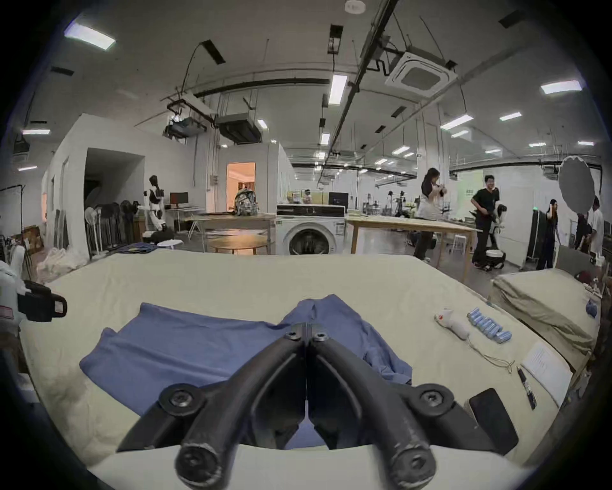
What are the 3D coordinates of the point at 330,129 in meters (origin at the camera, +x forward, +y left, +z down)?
(8.054, -1.269, -5.923)

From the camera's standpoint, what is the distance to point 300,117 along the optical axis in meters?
7.306

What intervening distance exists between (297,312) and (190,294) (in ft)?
1.289

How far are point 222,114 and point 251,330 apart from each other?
23.577ft

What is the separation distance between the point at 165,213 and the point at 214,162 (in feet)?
8.357

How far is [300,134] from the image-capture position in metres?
7.873

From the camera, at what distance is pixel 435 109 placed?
173.00 inches

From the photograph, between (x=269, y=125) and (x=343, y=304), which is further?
(x=269, y=125)

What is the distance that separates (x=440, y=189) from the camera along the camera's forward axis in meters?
2.317

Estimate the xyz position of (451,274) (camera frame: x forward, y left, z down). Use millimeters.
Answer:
(2161, -2211, 448)

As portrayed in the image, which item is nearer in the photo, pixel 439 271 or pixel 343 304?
pixel 343 304

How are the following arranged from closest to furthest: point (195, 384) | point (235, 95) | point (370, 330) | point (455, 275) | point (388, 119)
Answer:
point (195, 384) → point (370, 330) → point (455, 275) → point (235, 95) → point (388, 119)

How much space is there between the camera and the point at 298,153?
829.1 centimetres

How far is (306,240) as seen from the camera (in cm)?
161.2

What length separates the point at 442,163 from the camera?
4.932 metres

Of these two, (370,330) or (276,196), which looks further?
(276,196)

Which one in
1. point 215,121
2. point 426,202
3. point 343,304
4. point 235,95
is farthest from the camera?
point 235,95

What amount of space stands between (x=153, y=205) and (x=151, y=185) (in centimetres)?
44.5

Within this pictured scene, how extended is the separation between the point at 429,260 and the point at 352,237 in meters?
2.341

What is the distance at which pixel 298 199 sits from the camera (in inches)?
244.83

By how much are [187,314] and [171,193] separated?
5.507m

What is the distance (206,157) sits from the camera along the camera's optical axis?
5158 mm

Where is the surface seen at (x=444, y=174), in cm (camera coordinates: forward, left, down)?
(500.7, -503.6, -255.8)
